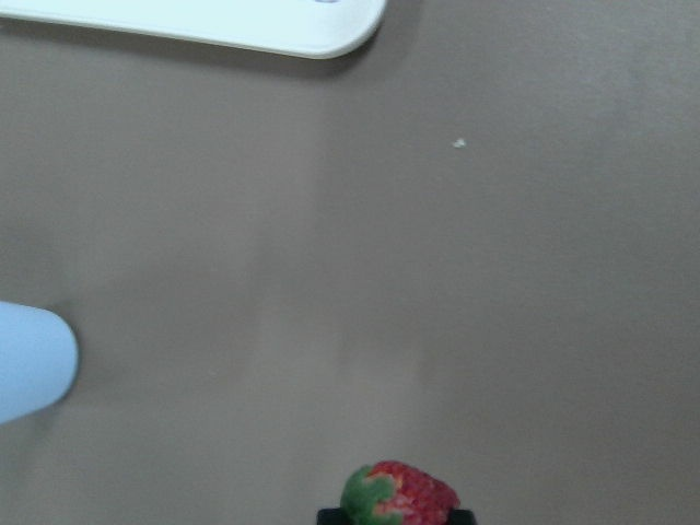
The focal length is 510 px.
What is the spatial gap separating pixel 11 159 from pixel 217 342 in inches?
7.45

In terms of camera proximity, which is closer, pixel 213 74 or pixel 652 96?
pixel 652 96

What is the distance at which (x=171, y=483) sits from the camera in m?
0.276

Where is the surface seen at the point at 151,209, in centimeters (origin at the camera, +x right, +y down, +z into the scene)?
(-11.7, -3.0, 29.7)

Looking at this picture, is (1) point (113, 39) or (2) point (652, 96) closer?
(2) point (652, 96)

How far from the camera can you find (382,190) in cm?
26.5

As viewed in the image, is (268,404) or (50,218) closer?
(268,404)

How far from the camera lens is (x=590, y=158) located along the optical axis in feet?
0.795

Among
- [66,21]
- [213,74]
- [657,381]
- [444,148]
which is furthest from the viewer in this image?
[66,21]

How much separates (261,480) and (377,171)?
17.3 centimetres

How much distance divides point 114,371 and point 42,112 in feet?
0.570

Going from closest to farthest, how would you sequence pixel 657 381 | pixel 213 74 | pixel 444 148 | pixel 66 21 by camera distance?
1. pixel 657 381
2. pixel 444 148
3. pixel 213 74
4. pixel 66 21

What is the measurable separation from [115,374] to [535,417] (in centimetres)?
22.8

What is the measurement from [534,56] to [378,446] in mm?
210

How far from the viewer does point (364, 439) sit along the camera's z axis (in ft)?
0.832

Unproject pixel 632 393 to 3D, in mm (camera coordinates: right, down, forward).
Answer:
(127, 60, 228)

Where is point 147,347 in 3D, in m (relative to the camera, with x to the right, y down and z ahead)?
(-0.116, 0.049, 0.288)

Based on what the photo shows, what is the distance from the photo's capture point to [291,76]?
284mm

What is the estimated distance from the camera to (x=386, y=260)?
26.0 cm

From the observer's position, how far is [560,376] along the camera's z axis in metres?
0.236

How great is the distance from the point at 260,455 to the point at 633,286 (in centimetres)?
20.2

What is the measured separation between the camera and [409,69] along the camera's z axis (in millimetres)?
268

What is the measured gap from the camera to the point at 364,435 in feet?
0.832
